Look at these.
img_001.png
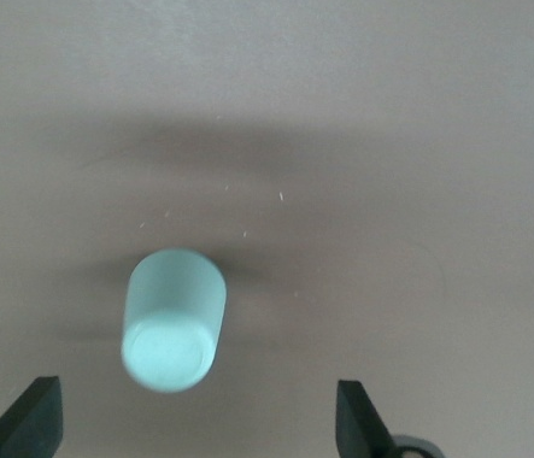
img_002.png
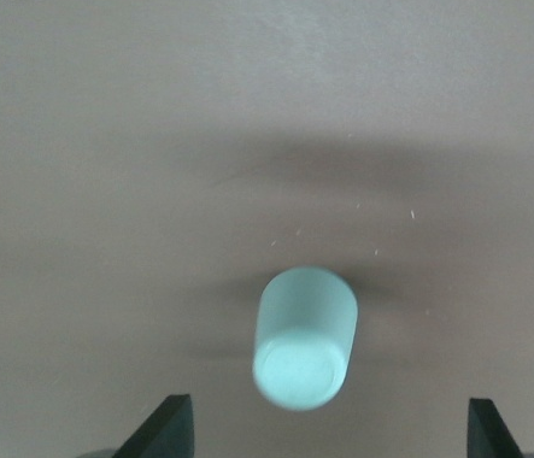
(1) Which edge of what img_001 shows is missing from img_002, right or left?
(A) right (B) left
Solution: A
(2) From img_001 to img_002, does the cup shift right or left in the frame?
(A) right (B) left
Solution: A
